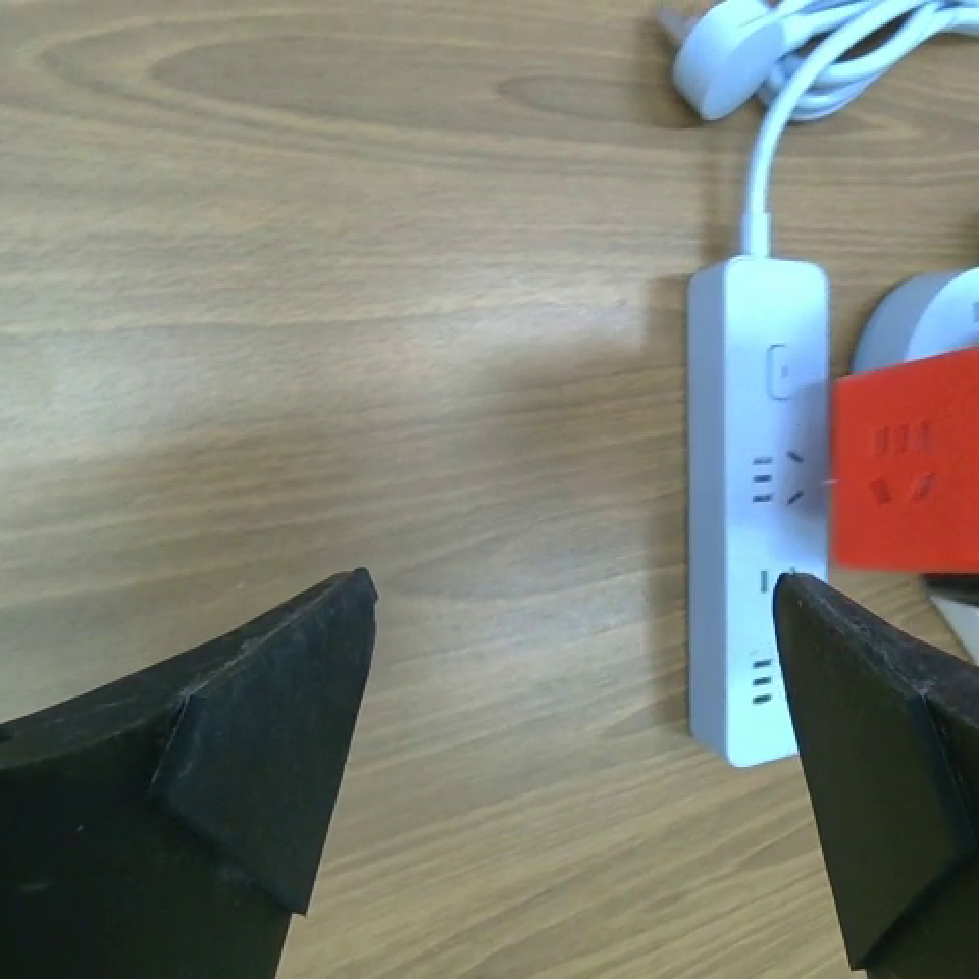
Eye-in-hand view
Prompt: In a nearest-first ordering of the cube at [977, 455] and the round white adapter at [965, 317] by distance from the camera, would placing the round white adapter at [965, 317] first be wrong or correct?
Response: Wrong

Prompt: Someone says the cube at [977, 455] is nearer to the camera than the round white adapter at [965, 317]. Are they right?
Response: Yes

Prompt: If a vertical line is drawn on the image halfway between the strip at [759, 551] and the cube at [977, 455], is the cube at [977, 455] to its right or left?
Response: Right

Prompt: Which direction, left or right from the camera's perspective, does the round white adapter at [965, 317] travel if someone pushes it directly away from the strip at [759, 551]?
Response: Right

